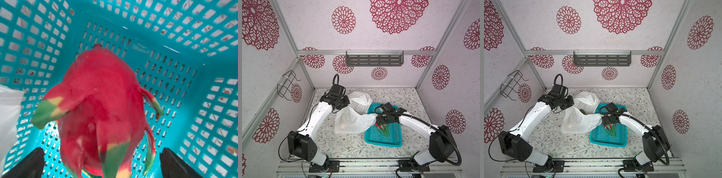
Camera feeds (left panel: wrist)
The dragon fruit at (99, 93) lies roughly 47 mm from the fingertips.
